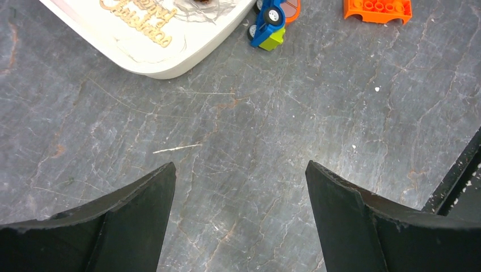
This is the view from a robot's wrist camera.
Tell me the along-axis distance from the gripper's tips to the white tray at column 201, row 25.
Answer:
0.295 meters
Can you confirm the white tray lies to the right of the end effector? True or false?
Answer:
False
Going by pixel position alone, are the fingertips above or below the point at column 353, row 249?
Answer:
Above
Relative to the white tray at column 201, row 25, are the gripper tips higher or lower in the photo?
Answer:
Lower
